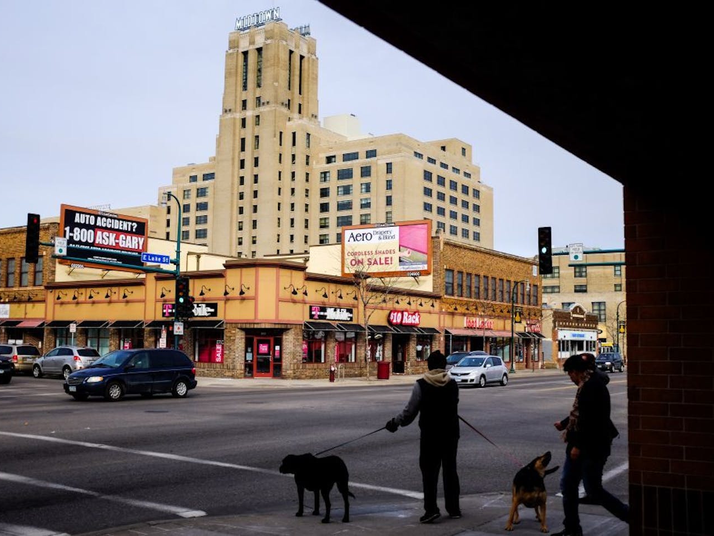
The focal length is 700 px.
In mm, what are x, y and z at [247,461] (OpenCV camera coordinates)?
(-1828, 3211, 11616)

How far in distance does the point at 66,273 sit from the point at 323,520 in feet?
160

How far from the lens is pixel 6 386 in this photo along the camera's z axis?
2956 cm

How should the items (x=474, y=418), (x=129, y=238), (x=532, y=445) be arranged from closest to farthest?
(x=532, y=445) < (x=474, y=418) < (x=129, y=238)

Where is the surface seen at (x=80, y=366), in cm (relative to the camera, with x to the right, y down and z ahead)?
(-1400, 498, 3514)

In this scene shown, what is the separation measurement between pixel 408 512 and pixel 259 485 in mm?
2583

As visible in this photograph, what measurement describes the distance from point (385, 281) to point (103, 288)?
19.9m

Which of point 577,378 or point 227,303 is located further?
point 227,303

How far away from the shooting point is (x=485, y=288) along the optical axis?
62102 millimetres

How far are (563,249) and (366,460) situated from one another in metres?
32.4

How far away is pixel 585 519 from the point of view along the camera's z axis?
25.7 feet

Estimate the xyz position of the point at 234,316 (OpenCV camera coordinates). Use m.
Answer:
(-7.18, 2.85, 41.06)

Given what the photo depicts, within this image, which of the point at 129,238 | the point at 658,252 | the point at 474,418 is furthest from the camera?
the point at 129,238

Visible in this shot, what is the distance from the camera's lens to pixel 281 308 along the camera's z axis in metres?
41.1

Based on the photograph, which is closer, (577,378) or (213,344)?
(577,378)

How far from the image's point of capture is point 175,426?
629 inches

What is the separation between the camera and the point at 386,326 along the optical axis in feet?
161

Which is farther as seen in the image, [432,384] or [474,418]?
[474,418]

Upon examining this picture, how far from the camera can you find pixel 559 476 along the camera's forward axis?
450 inches

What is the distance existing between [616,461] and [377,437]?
478 centimetres

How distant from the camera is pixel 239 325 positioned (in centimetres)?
4057

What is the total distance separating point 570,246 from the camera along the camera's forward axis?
30.6m

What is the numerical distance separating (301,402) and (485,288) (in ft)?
133
